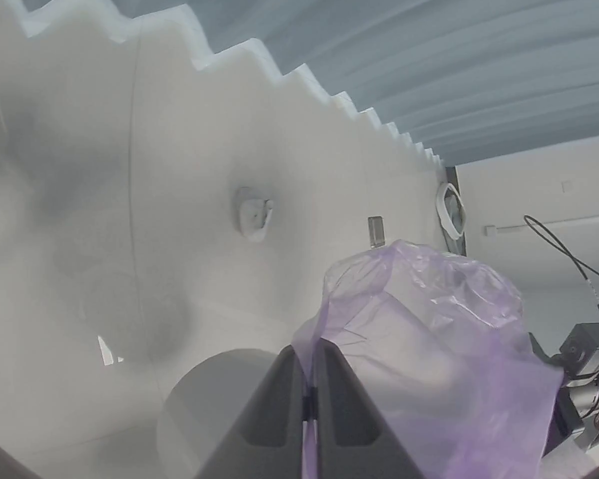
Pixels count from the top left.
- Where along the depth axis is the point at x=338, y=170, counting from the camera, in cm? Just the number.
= 77.0
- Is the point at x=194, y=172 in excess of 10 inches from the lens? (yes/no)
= Yes
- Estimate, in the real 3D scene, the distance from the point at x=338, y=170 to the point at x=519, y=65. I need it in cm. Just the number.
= 67.9
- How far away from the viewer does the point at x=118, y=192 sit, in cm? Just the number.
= 36.5
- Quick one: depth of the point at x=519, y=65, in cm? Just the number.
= 52.3
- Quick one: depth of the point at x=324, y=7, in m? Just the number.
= 0.416
